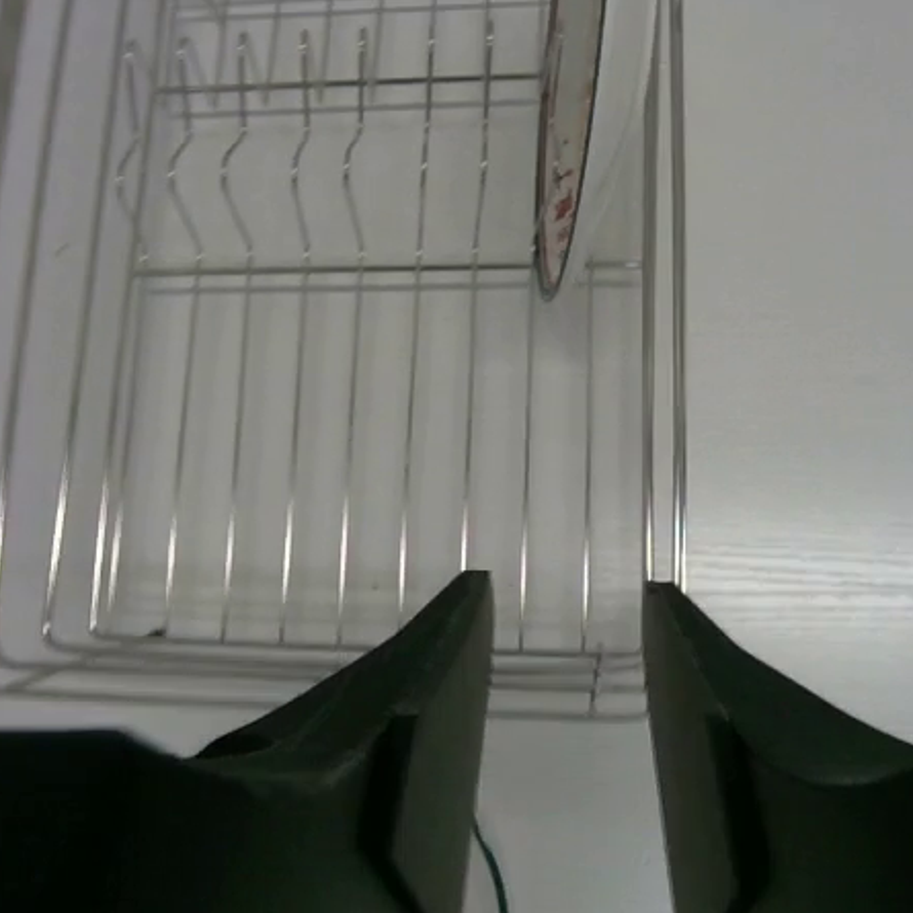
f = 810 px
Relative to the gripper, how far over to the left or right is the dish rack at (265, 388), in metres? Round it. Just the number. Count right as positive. -0.16
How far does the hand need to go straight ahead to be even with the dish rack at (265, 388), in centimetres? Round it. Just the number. 25
